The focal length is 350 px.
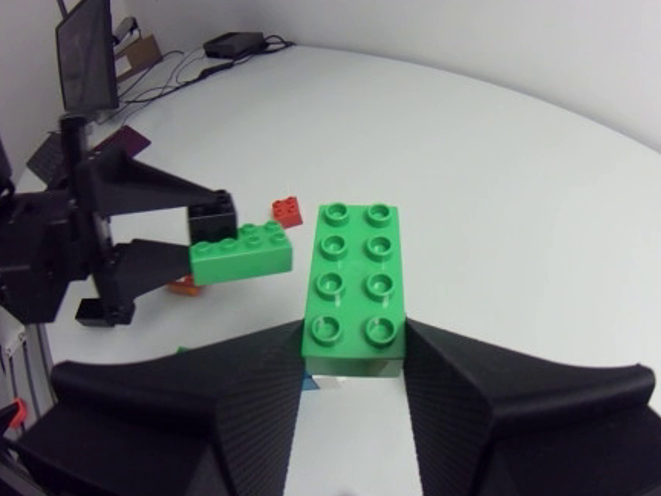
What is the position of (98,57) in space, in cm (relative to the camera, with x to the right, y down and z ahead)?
(-66.0, -51.5, 70.1)

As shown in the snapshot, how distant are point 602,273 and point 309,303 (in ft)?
1.13

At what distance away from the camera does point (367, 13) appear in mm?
689

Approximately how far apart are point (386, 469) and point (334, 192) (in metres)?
0.33

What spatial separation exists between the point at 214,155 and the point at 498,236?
1.525 feet

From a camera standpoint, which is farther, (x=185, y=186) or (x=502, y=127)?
(x=502, y=127)

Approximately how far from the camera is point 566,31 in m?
0.41

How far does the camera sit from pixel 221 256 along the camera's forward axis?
0.20 m

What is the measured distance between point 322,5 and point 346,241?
0.91 metres

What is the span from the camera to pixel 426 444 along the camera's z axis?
0.07m

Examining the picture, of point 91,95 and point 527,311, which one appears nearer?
point 527,311

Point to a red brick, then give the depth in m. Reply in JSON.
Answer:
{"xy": [286, 210], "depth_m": 0.406}

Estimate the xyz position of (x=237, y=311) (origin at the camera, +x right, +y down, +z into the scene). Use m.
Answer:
(-0.097, 0.066, 0.350)

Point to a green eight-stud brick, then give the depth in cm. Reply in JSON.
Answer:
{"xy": [358, 270], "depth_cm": 11.5}

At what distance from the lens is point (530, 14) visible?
17.12 inches

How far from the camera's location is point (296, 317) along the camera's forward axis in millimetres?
334

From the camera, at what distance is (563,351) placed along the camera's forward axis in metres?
0.25

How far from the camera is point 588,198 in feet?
1.17

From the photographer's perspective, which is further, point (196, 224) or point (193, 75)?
point (193, 75)
